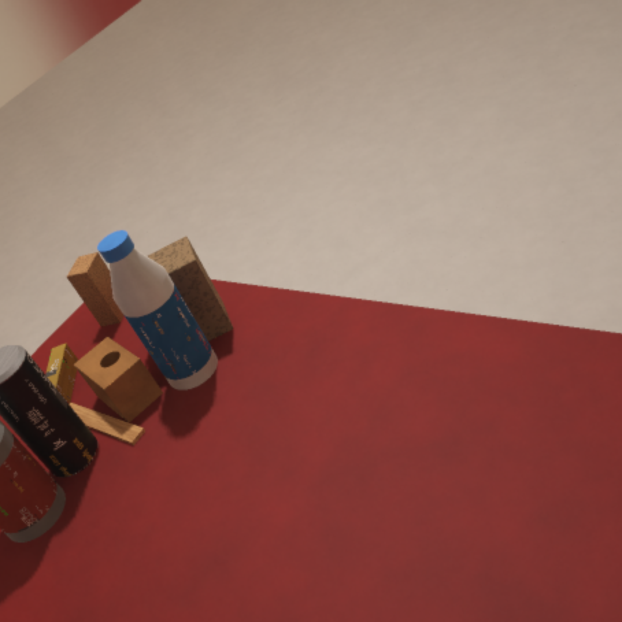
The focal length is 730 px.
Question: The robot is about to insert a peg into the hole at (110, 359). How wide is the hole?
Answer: Around 2.3 centimeters.

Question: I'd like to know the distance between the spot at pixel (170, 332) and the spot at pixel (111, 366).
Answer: Around 7.9 centimeters.

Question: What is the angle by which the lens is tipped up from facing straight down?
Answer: Around 53°.

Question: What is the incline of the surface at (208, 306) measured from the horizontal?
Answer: Around 90°.

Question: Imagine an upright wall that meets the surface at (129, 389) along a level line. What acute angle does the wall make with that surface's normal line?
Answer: Around 90°.

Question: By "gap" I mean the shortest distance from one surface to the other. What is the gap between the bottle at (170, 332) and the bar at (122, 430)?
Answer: Around 5.5 centimeters.

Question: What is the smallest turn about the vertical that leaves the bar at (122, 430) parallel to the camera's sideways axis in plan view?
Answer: Around 33°.

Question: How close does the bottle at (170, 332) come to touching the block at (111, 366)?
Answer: Around 1.1 centimeters.

